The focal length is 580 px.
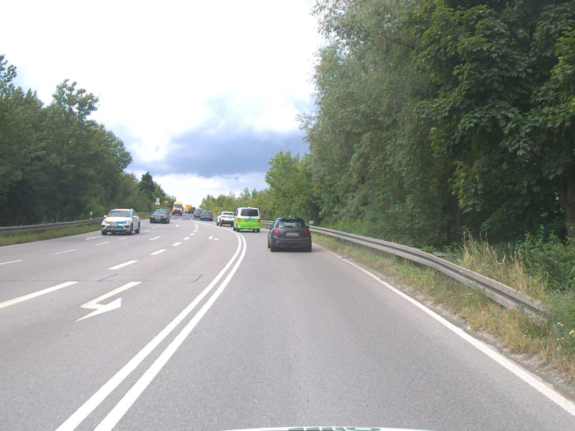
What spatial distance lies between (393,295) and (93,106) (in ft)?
141

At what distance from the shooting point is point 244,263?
18.8 meters

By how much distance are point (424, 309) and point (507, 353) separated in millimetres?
3038

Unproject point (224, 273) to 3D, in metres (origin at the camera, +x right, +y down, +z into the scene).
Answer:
(-1.69, 1.46, 15.50)

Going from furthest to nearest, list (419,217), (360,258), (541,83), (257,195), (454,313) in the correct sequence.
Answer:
1. (257,195)
2. (419,217)
3. (360,258)
4. (541,83)
5. (454,313)

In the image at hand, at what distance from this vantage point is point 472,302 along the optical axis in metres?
8.89

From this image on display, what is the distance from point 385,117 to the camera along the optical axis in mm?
22517

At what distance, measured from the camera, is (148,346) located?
22.2 ft

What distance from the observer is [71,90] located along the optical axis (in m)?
48.1

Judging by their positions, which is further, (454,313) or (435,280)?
(435,280)

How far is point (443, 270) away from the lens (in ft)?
38.6

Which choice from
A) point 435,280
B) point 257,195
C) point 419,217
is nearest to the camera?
point 435,280

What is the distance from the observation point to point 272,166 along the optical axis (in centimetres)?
6579

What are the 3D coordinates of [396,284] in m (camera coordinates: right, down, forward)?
(2.44, 1.47, 12.85)

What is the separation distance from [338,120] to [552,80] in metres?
13.2

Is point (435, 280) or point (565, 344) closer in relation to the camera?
point (565, 344)

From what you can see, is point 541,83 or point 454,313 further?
point 541,83

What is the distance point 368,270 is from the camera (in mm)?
16414

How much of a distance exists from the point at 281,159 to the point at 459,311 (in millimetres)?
52241

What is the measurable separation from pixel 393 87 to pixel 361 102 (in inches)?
60.4

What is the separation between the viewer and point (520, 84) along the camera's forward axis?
1283 centimetres

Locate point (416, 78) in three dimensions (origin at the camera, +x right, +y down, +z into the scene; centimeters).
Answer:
(424, -429, 1897)

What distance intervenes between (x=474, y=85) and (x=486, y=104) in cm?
53
